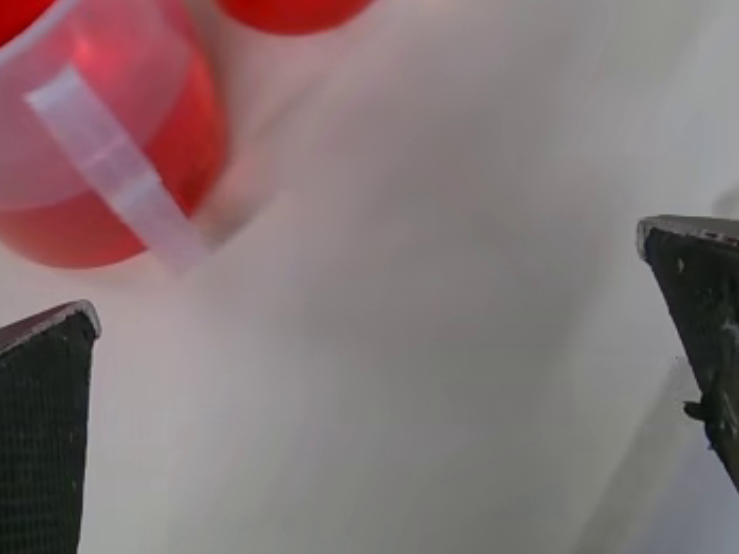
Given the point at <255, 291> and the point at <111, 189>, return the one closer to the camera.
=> point at <111, 189>
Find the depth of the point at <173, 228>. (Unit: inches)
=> 8.4
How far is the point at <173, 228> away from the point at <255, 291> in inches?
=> 1.2
